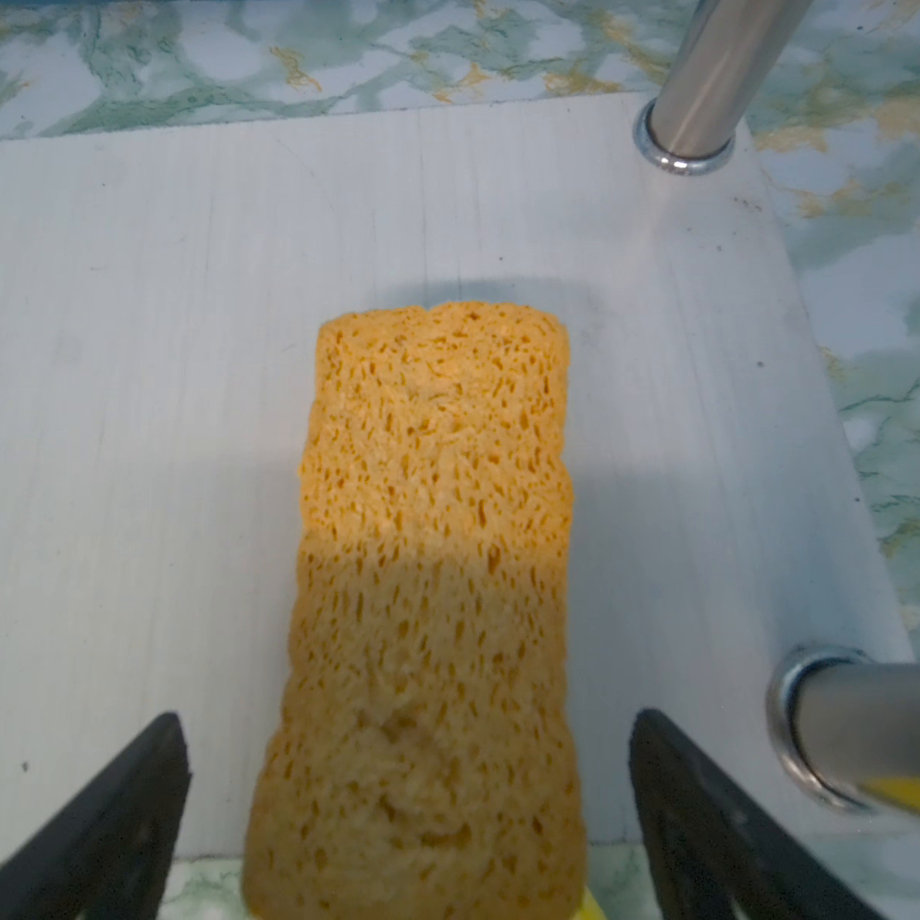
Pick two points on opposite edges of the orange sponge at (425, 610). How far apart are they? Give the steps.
True span ≈ 5.0 cm
Edge pixels: (292, 610), (567, 610)
Span in pixels = 567 − 292 = 275 px
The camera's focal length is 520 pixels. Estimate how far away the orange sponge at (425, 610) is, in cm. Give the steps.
Distance from the camera = focal length × true span / span in pixels = 520 × 5.0 / 275 = 9.5 cm
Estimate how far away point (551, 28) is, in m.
0.277
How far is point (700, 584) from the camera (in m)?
0.125
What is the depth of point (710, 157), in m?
0.162
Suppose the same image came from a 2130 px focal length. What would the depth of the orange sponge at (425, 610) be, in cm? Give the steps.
Distance from the camera = focal length × true span / span in pixels = 2130 × 5.0 / 275 = 38.7 cm
